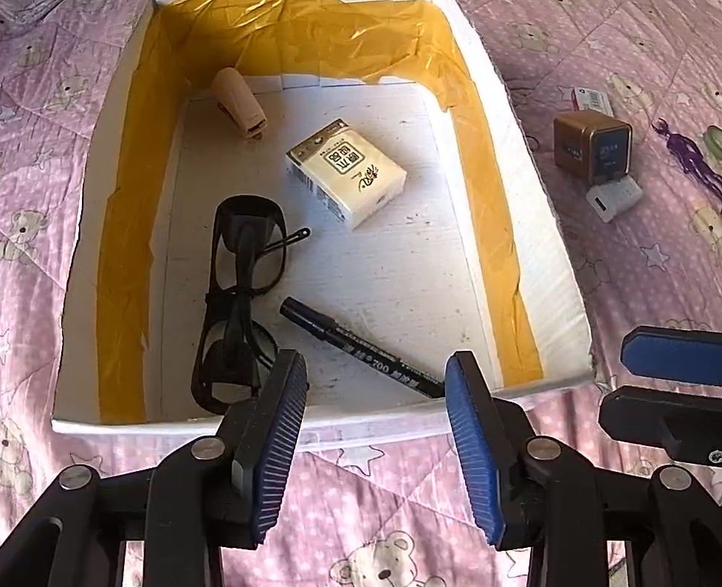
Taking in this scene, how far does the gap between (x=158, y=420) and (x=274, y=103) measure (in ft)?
0.91

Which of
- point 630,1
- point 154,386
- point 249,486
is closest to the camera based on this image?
point 249,486

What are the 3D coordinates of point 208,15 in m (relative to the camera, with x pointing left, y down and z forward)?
(0.121, -0.212, 0.289)

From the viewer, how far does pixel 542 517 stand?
0.07 metres

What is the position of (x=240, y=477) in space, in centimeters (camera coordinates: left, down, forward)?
(2.2, 3.4, 7.6)

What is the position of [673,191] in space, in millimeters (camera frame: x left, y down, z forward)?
(-297, -89, 348)

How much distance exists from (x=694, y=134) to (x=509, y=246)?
0.36m

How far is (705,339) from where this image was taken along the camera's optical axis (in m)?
0.12

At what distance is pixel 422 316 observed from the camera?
0.987 ft

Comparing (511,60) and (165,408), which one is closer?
(165,408)

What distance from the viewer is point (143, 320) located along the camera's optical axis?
264 mm

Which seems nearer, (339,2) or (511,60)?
(339,2)

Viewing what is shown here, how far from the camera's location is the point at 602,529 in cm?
5.9

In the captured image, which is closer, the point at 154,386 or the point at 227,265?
the point at 154,386

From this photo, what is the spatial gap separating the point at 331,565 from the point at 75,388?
0.567 feet

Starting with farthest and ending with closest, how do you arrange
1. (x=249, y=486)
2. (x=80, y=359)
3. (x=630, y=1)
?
1. (x=630, y=1)
2. (x=80, y=359)
3. (x=249, y=486)

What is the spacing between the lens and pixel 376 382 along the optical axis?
282 mm

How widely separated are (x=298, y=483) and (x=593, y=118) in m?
0.34

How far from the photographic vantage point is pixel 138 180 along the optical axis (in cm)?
27.0

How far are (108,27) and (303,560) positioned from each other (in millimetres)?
588

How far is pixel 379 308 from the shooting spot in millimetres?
303

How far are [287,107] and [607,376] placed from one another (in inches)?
13.33

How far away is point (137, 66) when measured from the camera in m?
0.26
